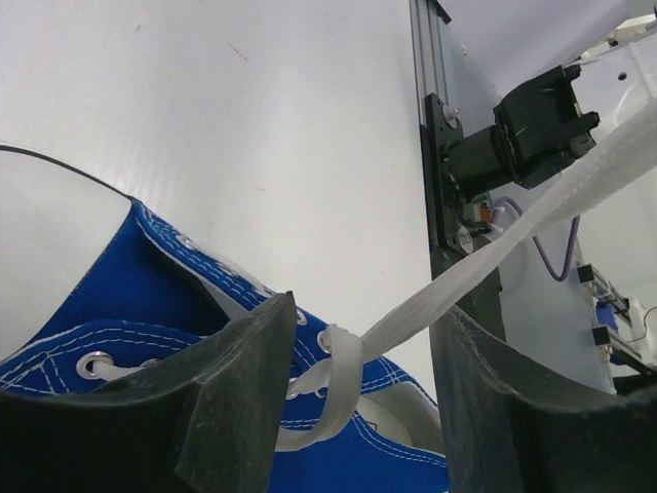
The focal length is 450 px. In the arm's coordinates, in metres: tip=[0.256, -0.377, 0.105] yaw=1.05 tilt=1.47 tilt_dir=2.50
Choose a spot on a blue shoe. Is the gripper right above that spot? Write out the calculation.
Blue shoe: pixel (130, 290)
Where the gripper would land: (207, 356)
Gap right in the image ≈ -0.054 m
Gap up in the image ≈ 0.001 m
Image right, in the arm's axes = (cos(yaw), sin(yaw)) = (cos(1.05), sin(1.05)) = (0.498, 0.867)
Image up, in the arm's axes = (-sin(yaw), cos(yaw)) = (-0.867, 0.498)
Move = gap right × image right + gap up × image up = -0.054 × (0.498, 0.867) + 0.001 × (-0.867, 0.498) = (-0.028, -0.046) m
Target = tip + move = (0.256, -0.377) + (-0.028, -0.046) = (0.228, -0.423) m
Length of the move = √((-0.028)² + (-0.046)²) = 0.054 m
Lined up (within 0.02 m)? 0.054 ≥ 0.02, so no
